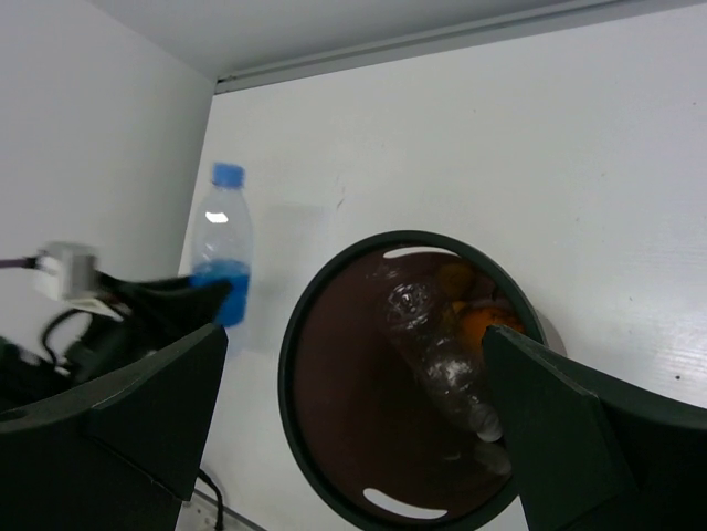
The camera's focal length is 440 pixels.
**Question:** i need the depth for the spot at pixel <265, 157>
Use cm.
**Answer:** 73.5 centimetres

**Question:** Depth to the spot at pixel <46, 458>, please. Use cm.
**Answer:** 6.4 centimetres

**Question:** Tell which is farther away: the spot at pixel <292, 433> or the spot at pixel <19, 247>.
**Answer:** the spot at pixel <19, 247>

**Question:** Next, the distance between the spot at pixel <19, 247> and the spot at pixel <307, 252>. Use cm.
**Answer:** 47.4 centimetres

